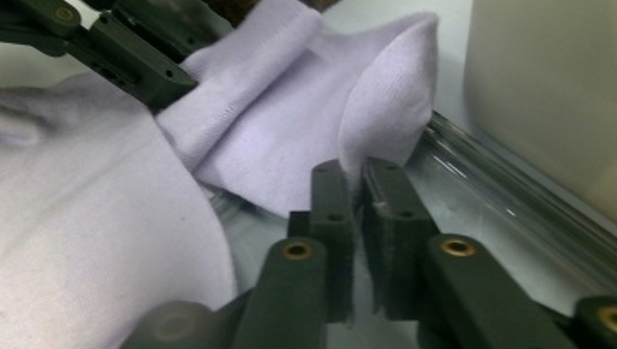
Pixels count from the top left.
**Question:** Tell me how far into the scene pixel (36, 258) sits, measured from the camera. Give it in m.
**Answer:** Pixel (36, 258) sits about 0.108 meters away.

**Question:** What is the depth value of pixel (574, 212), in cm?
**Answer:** About 10.4 centimeters from the camera.

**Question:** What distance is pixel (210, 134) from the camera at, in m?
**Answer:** About 0.120 meters from the camera.

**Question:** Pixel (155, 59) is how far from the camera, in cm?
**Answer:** The depth is 13.7 centimeters.

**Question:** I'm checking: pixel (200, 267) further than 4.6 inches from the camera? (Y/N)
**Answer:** N

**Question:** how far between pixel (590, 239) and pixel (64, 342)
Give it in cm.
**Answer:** About 14.0 centimeters.

